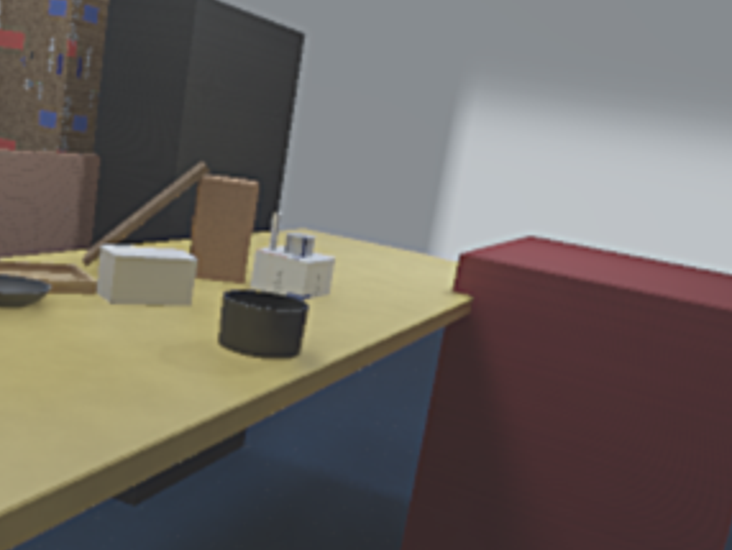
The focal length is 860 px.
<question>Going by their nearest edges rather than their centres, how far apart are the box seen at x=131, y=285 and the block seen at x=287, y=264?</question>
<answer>6.7 inches</answer>
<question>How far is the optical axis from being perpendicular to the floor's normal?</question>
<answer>9 degrees</answer>
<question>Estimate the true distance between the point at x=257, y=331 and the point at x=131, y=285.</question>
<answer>8.9 inches</answer>
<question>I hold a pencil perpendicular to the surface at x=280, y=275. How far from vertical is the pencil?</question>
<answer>90 degrees</answer>
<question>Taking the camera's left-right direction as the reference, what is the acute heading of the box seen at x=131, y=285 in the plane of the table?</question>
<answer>35 degrees</answer>
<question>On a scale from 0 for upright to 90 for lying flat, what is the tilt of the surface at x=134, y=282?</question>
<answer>0 degrees</answer>
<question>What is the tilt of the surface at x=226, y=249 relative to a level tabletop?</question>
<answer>90 degrees</answer>
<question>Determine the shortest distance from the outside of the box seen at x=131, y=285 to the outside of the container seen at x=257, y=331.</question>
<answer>5.2 inches</answer>
